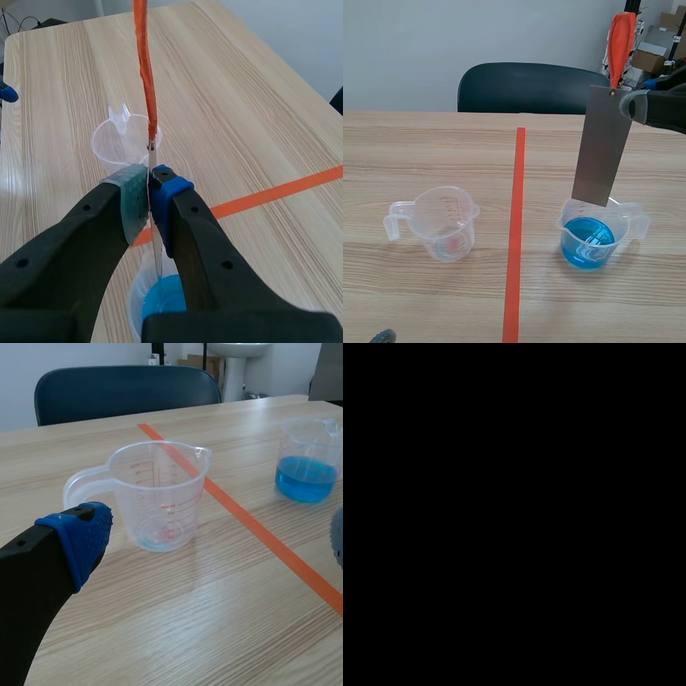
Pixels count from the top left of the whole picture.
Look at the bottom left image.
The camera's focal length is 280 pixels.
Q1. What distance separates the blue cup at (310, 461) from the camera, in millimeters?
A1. Roughly 317 mm from the viewpoint.

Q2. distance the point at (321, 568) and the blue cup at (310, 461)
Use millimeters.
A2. Roughly 128 mm.

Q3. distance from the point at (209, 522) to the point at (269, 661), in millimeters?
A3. It comes to 165 mm.

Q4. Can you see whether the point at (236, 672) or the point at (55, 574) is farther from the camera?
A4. The point at (236, 672) is deeper.

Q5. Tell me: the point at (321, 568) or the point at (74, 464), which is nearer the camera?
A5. The point at (321, 568) sits closer.

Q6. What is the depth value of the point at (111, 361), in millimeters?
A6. I'd estimate 1988 mm.

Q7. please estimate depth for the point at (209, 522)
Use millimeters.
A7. About 327 mm.

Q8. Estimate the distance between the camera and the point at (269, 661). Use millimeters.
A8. 197 mm or so.

